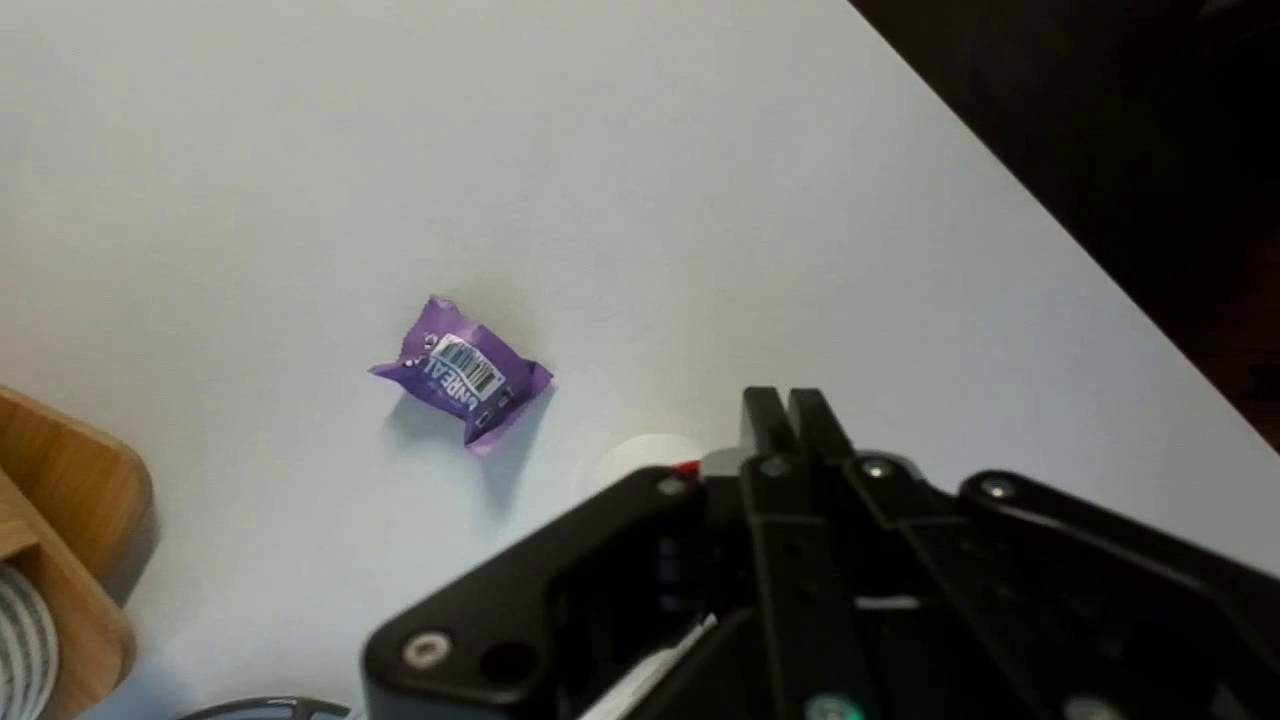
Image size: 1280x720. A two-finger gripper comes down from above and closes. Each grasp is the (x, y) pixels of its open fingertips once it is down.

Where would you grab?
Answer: [[418, 429], [515, 316]]

